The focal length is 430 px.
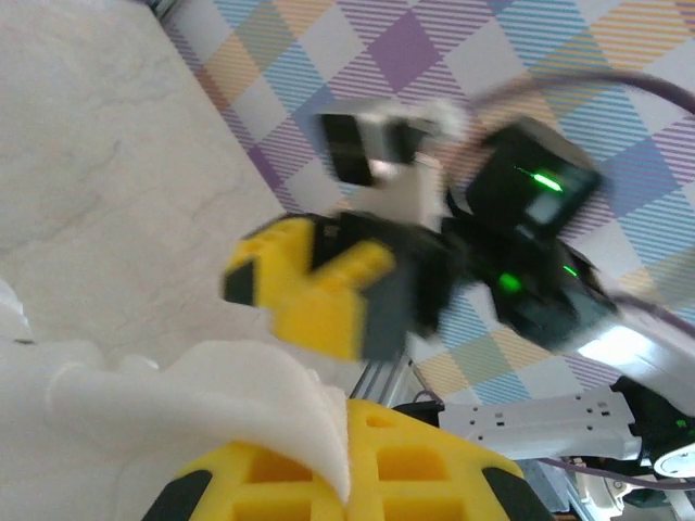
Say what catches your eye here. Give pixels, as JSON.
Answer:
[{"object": "t-shirt", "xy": [163, 402]}]

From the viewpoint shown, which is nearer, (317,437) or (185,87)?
(317,437)

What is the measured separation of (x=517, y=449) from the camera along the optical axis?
437mm

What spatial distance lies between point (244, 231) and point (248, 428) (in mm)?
570

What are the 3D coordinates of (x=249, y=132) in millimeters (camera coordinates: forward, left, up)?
(801, 173, 243)

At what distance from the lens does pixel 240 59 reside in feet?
2.489

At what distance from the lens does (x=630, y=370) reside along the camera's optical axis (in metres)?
0.348

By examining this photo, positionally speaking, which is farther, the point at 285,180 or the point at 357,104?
the point at 285,180

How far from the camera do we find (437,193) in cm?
23.8

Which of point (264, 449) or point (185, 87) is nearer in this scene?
point (264, 449)

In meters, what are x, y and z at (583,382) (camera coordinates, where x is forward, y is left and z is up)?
(0.739, -0.424, -0.211)

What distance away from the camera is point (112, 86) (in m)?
0.553

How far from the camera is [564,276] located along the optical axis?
11.25 inches

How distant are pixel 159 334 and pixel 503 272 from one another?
13.32 inches

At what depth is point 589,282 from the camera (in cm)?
31.2

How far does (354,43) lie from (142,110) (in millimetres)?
344

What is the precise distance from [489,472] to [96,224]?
0.473 metres

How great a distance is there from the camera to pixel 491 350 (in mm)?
779
